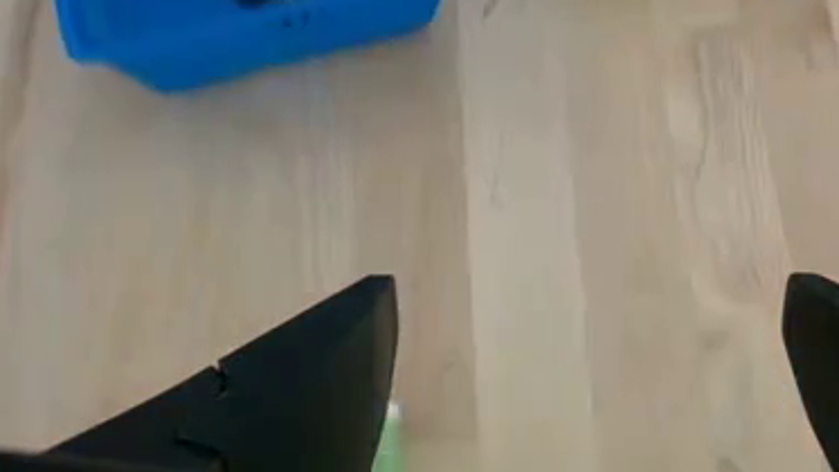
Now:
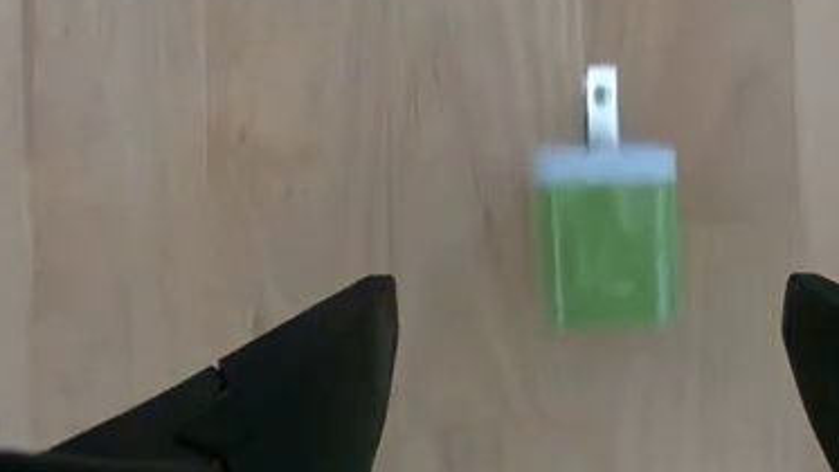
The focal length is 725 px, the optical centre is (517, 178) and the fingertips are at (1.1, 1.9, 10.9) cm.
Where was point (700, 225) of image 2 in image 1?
[417, 442]
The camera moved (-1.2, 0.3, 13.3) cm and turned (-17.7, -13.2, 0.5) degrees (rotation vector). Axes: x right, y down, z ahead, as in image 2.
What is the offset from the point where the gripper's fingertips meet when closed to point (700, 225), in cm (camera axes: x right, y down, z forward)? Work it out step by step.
In image 1: (417, 442)
Lens distortion: small
Without the rotation = (417, 442) rotated by (17.7, 13.2, -0.5) degrees = (588, 206)
Shift in x = 588 - 700 = -112 px
Pixels from centre = 588 - 517 = 71 px
Depth = (focal length * move right - pixels from centre * move ahead) / shift = (725 * (-1.2) - 71 * 13.3) / (-112) = (-870 - 944.3) / (-112) = -1814.3 / (-112) = 16.2 cm
Right of the camera = (x - centre x) * depth / focal length = (700 - 517) * 16.2 / 725 = 4.1 cm
Down from the camera = (y - centre y) * depth / focal length = (225 - 178) * 16.2 / 725 = 1.1 cm
Offset = (right, down, depth) - fingertips = (4.1, 1.1, 16.2) - (1.1, 1.9, 10.9) = (3.0, -0.8, 5.3) cm
Would closing now pinch that exact spot? no
